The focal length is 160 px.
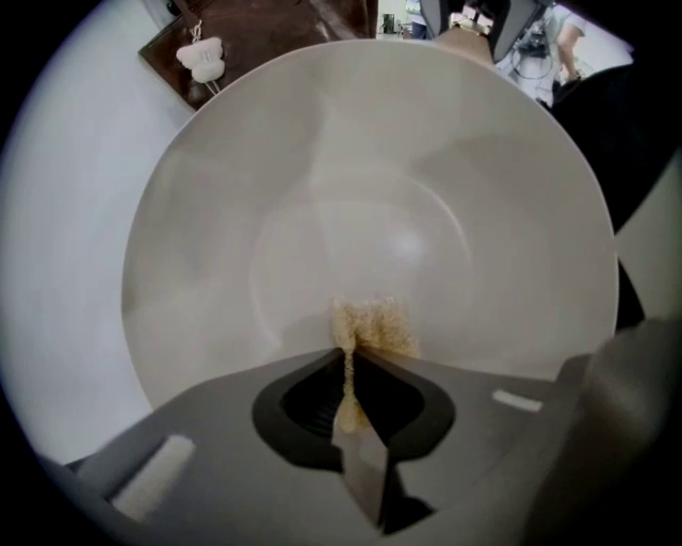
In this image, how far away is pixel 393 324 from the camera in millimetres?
122

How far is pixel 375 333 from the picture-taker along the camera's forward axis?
0.120m

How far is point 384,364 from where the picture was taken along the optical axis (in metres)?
0.081

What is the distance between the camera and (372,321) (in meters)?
0.121
